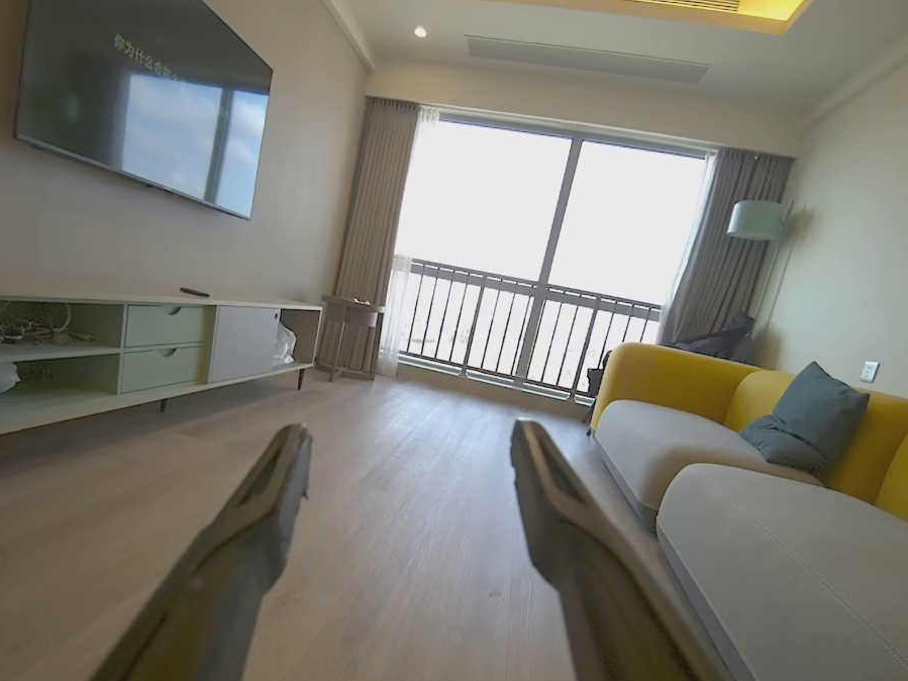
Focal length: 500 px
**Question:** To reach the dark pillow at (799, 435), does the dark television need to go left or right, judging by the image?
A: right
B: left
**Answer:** A: right

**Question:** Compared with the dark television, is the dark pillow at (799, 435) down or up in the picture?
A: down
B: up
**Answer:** A: down

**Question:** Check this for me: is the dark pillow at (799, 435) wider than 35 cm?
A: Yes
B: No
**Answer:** B: No

